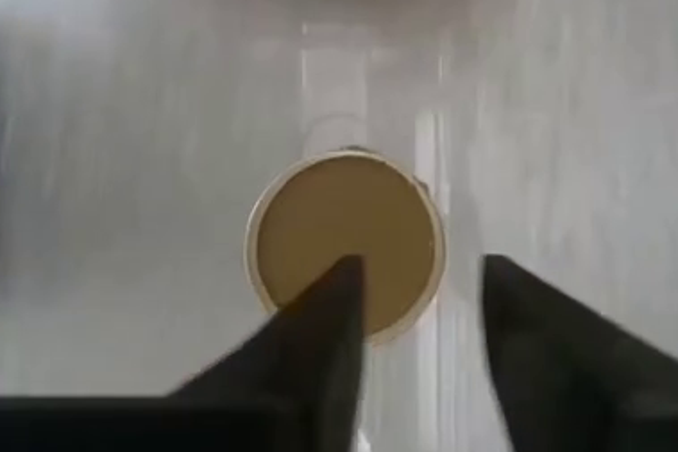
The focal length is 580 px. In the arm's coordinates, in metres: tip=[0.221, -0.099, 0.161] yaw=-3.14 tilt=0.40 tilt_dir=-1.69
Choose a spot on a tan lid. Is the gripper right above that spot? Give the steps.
Tan lid: pixel (346, 206)
Where the gripper would land: (402, 260)
Error right in the image ≈ -0.016 m
Error up in the image ≈ 0.015 m
Image right, in the arm's axes = (cos(yaw), sin(yaw)) = (cos(-3.14), sin(-3.14)) = (-1.000, -0.002)
Image up, in the arm's axes = (-sin(yaw), cos(yaw)) = (0.002, -1.000)
Move = error right × image right + error up × image up = -0.016 × (-1.000, -0.002) + 0.015 × (0.002, -1.000) = (0.016, -0.015) m
Goal = tip + move = (0.221, -0.099) + (0.016, -0.015) = (0.237, -0.114) m
Distance to move = √(0.016² + (-0.015)²) = 0.022 m
Lined up (within 0.02 m)? 0.022 ≥ 0.02, so no
